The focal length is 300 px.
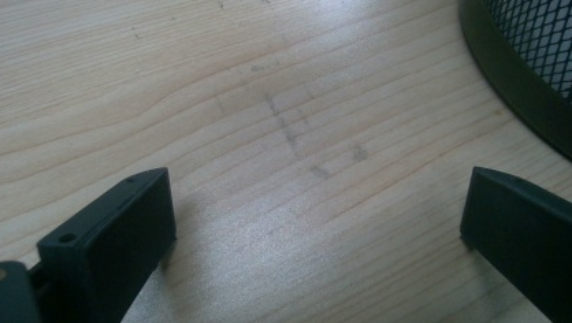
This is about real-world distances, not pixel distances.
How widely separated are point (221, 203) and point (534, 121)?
0.129 metres

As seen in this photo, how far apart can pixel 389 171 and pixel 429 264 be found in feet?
0.117

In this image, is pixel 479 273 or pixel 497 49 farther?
pixel 497 49

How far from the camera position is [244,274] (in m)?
0.101

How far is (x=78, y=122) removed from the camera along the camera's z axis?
0.125m

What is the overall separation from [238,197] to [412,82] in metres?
0.092

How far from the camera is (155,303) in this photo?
9.7 centimetres

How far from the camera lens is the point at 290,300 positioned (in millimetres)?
97

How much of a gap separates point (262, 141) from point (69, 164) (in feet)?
0.252

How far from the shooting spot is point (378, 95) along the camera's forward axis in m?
0.131

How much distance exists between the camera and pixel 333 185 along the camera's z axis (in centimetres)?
11.4

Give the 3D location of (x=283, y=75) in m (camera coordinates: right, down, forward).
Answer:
(-0.001, -0.039, 0.135)

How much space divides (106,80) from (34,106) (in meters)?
0.031

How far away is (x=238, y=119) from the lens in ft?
0.413

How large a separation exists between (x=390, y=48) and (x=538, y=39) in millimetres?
55

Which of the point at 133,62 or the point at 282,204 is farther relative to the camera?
the point at 133,62

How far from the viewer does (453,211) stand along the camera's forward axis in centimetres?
10.9

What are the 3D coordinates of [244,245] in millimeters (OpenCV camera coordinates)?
(-15, 30, 104)

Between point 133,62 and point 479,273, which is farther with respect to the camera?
point 133,62

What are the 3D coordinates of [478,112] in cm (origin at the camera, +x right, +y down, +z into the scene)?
(8.3, -2.1, 12.7)

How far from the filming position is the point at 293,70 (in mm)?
136
